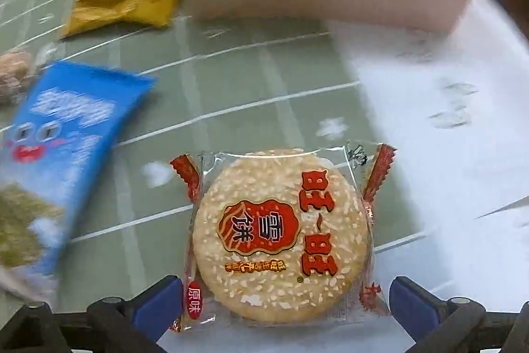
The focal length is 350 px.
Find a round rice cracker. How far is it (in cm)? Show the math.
Position in the image: (283, 296)
Opposite edges: (192, 242), (368, 231)
Span in the image = sqrt((368 - 192)^2 + (242 - 231)^2) = 176 px
Physical span: about 6.6 cm
Distance = focal length * physical span / span in the image = 350 * 6.6 / 176 = 13.1 cm
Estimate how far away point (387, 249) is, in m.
0.17
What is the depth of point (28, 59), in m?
0.19
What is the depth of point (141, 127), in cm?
19.1
